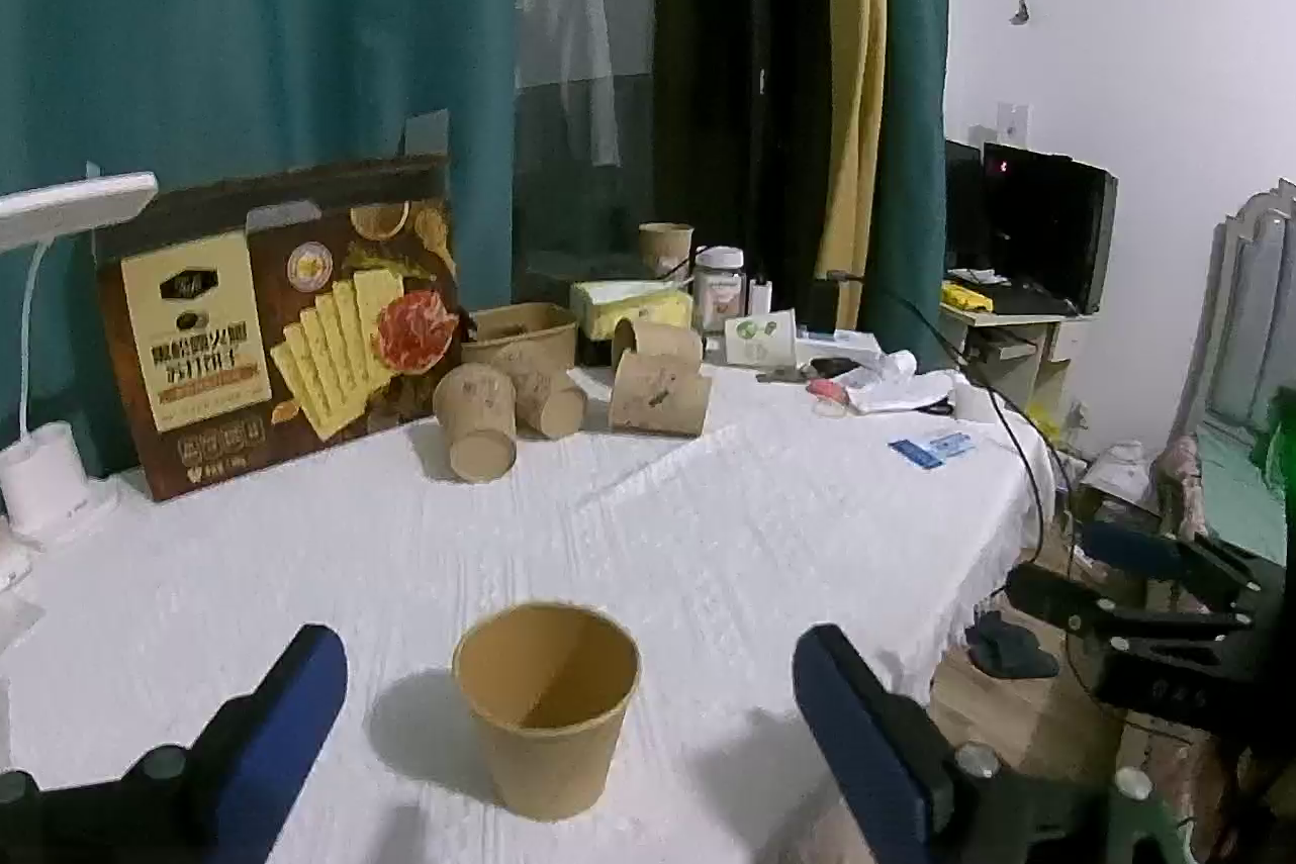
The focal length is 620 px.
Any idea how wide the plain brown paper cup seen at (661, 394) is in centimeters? 8.5 centimeters.
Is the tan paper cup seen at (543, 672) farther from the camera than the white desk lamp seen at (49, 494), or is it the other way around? The white desk lamp.
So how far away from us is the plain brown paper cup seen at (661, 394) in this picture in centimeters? 54.3 centimeters.
